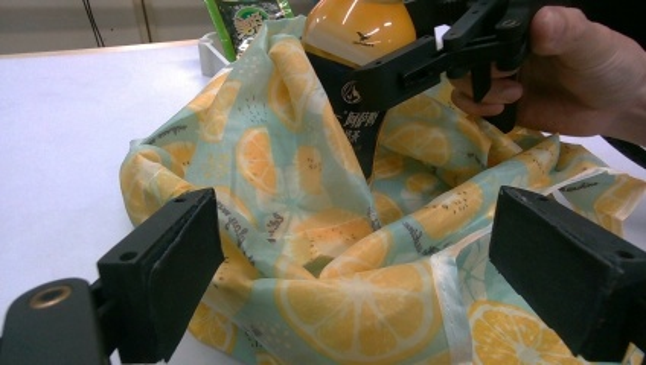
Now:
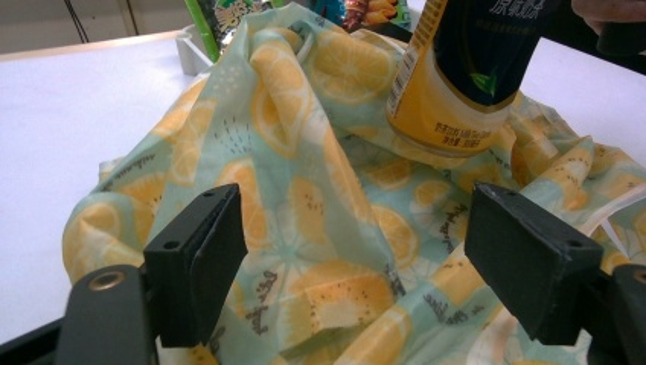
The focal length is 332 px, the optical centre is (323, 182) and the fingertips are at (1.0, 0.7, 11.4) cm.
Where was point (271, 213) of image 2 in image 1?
[280, 171]
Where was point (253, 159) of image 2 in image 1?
[267, 128]
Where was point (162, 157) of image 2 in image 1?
[191, 130]
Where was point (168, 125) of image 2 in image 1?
[198, 103]
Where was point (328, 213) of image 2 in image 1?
[324, 169]
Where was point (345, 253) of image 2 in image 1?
[338, 201]
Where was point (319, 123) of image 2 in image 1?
[320, 98]
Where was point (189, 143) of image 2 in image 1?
[218, 112]
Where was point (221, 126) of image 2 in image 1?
[244, 102]
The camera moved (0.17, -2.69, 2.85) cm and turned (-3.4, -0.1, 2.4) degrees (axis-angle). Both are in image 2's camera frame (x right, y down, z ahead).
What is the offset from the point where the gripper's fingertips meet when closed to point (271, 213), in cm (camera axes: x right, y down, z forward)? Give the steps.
In image 1: (280, 171)
Lens distortion: small
Corrected for the turn = (280, 171) rotated by (3.4, 0.1, -2.4) degrees = (280, 153)
Parallax in y = 153 − 213 = -60 px
Pixels from centre = 153 − 182 = -29 px
Depth = (focal length × move down − pixels from centre × move ahead) / parallax = (332 × (-2.69) − (-29) × 2.85) / (-60) = (-893.08 − (-82.65)) / (-60) = -810.43 / (-60) = 13.5 cm
Right of the camera = (x − centre x) × depth / focal length = (271 − 323) × 13.5 / 332 = -2.1 cm
Down from the camera = (y − centre y) × depth / focal length = (213 − 182) × 13.5 / 332 = 1.3 cm
From the fingertips = (right, down, depth) − fingertips = (-2.1, 1.3, 13.5) − (1.0, 0.7, 11.4) = (-3.1, 0.6, 2.1) cm
Between the fingers? no
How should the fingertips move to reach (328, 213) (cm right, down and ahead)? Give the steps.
In image 1: (324, 169)
Lens distortion: small
Corrected for the turn = (324, 169) rotated by (3.4, 0.1, -2.4) degrees = (324, 149)
Parallax in y = 149 − 213 = -64 px
Pixels from centre = 149 − 182 = -33 px
Depth = (focal length × move down − pixels from centre × move ahead) / parallax = (332 × (-2.69) − (-33) × 2.85) / (-64) = (-893.08 − (-94.05)) / (-64) = -799.03 / (-64) = 12.5 cm
Right of the camera = (x − centre x) × depth / focal length = (328 − 323) × 12.5 / 332 = 0.2 cm
Down from the camera = (y − centre y) × depth / focal length = (213 − 182) × 12.5 / 332 = 1.2 cm
From the fingertips = (right, down, depth) − fingertips = (0.2, 1.2, 12.5) − (1.0, 0.7, 11.4) = (-0.8, 0.5, 1.1) cm
Between the fingers? maybe
